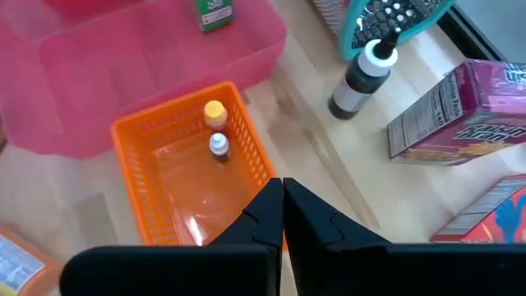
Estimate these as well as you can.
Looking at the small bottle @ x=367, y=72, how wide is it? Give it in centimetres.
3.2 cm.
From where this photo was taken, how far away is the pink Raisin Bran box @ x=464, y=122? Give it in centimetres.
18.5 cm.
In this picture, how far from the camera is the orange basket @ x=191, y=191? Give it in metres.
0.264 m.
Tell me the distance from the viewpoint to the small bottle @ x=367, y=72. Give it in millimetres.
221 mm.
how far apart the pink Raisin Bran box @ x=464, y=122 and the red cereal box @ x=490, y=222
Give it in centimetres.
10.6 cm.
